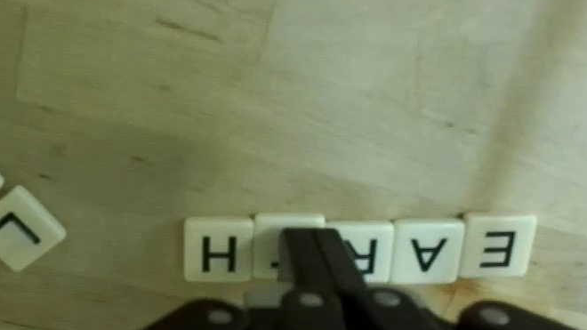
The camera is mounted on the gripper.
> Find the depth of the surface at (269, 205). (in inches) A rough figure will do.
Somewhere near 7 in.
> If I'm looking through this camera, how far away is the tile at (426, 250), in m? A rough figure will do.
Depth: 0.18 m.
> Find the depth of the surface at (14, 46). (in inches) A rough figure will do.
About 6 in.
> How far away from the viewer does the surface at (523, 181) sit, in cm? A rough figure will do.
Estimated at 18 cm.
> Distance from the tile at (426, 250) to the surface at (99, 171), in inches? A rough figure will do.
Best guess: 4 in.
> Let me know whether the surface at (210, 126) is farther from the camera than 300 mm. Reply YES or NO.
NO
